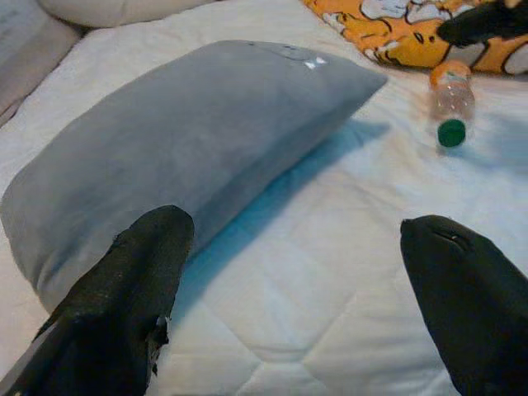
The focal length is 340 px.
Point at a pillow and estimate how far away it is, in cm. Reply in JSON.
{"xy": [199, 134], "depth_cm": 29.9}
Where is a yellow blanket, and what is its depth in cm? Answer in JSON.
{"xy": [393, 30], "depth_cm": 65.0}
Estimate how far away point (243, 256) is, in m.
0.356
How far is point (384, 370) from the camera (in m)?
0.307
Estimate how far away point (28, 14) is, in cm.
86.3
